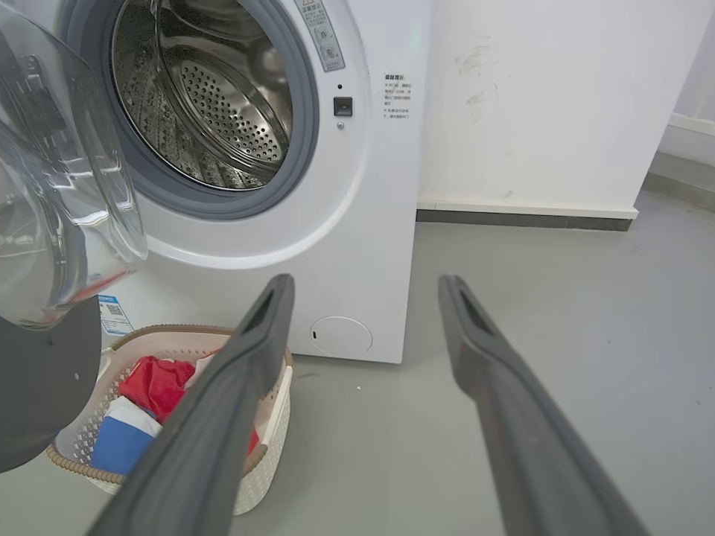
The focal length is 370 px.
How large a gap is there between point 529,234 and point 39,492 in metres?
1.22

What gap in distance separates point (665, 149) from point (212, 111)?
1696mm

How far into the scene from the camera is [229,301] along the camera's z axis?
0.64 metres

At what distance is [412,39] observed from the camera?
369 mm

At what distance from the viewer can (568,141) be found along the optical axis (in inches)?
38.17

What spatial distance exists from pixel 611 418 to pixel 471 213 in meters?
0.66

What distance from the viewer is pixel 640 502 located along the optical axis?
19.91 inches

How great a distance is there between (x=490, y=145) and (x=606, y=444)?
2.460ft

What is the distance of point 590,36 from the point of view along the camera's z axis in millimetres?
826

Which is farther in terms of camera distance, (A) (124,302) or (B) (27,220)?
(A) (124,302)

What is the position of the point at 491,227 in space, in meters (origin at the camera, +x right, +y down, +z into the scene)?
(0.413, -0.126, 1.131)

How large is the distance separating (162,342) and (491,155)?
36.12 inches

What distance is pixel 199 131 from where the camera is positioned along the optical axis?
829 millimetres

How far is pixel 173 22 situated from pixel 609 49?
0.97 metres

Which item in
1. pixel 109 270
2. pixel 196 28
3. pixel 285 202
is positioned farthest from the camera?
pixel 196 28

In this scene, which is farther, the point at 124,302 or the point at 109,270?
the point at 124,302

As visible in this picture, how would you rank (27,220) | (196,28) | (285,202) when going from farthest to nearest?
1. (196,28)
2. (285,202)
3. (27,220)

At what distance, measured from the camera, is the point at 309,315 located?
0.64 m

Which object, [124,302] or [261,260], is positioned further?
[124,302]

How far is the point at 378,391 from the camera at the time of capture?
67.4cm

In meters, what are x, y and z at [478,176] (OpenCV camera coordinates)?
(0.347, -0.266, 1.054)

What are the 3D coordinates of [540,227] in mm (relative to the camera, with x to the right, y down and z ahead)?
(560, -125, 1120)

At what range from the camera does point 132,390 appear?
21.31 inches
